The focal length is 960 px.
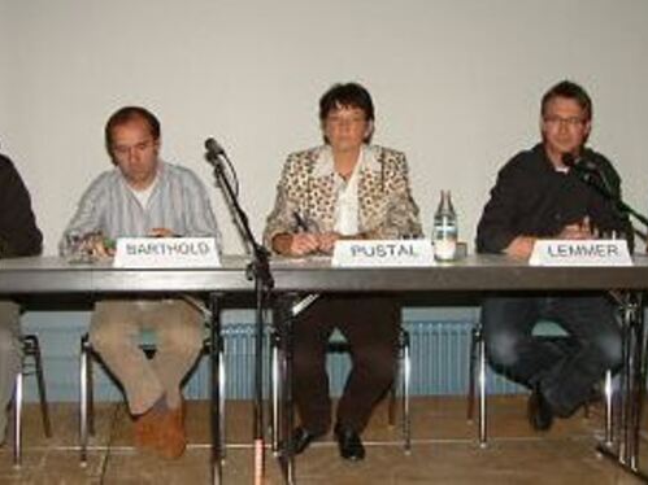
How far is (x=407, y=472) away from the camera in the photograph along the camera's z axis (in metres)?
3.31

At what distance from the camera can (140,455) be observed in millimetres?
3511

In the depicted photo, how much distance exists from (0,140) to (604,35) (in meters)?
2.78

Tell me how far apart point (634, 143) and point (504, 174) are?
1.08 meters

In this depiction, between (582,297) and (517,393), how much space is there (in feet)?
3.92

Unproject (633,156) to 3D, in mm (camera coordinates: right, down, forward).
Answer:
(1452, -406, 4455)

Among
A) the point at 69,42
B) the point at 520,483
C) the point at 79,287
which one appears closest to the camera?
the point at 79,287

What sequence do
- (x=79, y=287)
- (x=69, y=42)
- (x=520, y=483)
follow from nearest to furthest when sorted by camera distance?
(x=79, y=287)
(x=520, y=483)
(x=69, y=42)

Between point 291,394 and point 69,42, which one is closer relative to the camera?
point 291,394

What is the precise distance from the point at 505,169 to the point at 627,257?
100cm

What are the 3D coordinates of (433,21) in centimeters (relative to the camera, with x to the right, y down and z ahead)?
(50, -101, 436)

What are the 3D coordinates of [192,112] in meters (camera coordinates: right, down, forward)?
(-0.59, -0.59, 4.31)

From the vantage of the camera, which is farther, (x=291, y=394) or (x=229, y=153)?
(x=229, y=153)

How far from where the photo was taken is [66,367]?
14.6 ft

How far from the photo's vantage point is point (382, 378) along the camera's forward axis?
338 centimetres

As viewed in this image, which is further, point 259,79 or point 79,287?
point 259,79

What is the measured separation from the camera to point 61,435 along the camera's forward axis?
3.89 meters

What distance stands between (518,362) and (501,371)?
0.73 metres

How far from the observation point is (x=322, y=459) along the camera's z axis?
3.45m

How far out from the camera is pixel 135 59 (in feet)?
14.0

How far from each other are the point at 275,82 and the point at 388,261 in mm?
1833

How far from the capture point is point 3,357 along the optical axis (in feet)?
10.9

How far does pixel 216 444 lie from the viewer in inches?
114
